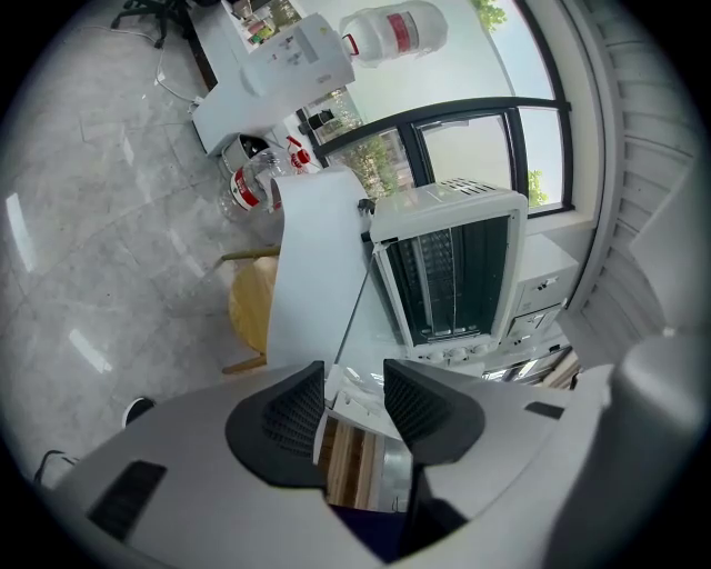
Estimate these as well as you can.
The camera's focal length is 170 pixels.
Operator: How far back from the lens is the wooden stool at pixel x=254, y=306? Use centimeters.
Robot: about 52.0 centimeters
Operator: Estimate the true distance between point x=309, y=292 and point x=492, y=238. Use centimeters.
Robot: about 34.9 centimeters
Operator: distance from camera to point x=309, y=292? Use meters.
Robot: about 0.137 meters
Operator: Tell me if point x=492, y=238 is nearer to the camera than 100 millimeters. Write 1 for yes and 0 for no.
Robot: 0
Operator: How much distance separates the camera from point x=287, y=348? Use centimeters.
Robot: about 12.7 centimeters
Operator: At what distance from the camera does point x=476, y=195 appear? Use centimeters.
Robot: about 22.1 centimeters
